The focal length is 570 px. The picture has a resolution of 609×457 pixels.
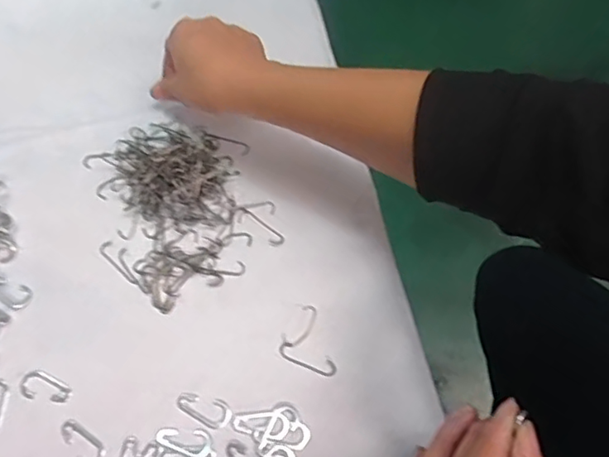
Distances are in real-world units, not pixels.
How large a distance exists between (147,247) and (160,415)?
124mm

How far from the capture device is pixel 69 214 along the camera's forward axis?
45.1 centimetres

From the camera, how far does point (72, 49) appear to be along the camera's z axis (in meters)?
0.520

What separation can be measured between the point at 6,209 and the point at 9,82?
0.428 ft

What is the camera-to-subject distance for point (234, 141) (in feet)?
1.555

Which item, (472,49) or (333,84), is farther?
(472,49)

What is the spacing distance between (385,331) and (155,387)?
0.164m

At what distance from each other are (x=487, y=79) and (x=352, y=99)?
7.8 cm

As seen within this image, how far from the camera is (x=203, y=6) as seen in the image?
1.703 feet

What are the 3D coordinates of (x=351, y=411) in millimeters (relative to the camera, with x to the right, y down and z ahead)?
(31, 122, 380)

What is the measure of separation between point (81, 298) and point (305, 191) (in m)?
0.187

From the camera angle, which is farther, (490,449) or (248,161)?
(248,161)

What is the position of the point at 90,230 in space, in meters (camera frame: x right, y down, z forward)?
(-0.167, 0.002, 0.443)

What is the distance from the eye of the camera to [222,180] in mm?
452

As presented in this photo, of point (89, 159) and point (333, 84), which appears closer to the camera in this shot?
point (333, 84)

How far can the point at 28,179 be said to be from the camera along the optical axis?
465 millimetres

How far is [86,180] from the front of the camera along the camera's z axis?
46.2 centimetres

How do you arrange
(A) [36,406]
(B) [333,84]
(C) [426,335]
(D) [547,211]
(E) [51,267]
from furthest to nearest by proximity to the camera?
1. (C) [426,335]
2. (E) [51,267]
3. (A) [36,406]
4. (B) [333,84]
5. (D) [547,211]

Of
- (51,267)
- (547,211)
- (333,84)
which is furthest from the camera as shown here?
(51,267)

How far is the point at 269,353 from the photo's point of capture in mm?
399

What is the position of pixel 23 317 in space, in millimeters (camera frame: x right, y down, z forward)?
(-207, 65, 419)

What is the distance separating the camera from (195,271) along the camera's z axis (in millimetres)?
426

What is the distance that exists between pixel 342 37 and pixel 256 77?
6.431ft
